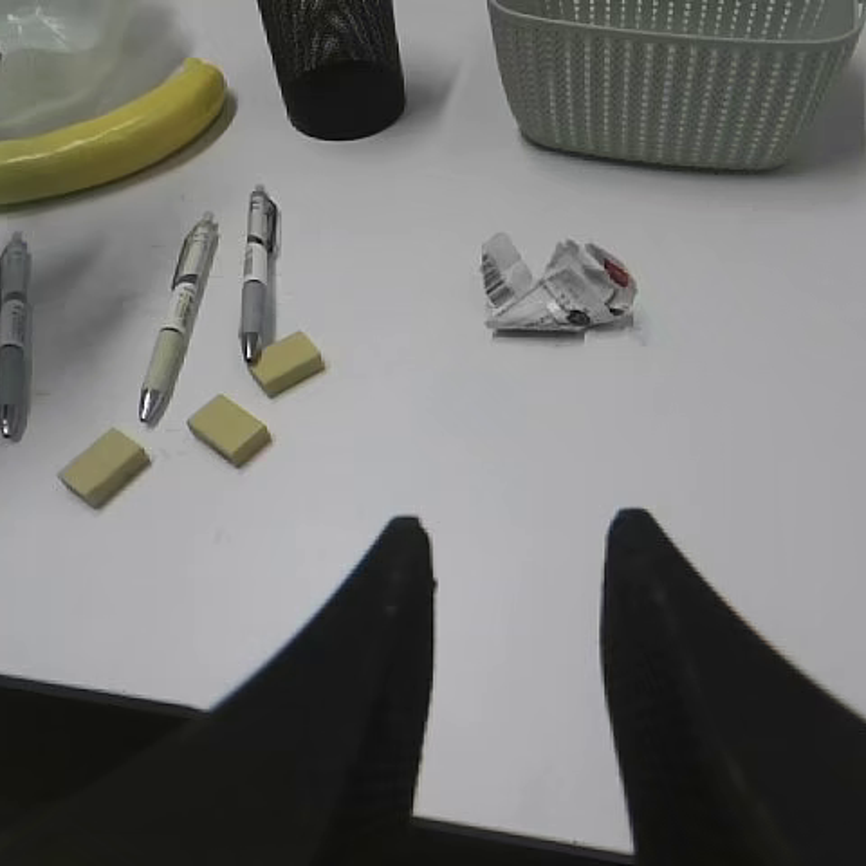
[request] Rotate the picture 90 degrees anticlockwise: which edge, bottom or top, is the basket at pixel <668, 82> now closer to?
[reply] Top.
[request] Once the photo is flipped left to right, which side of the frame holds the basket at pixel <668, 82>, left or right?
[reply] Left.
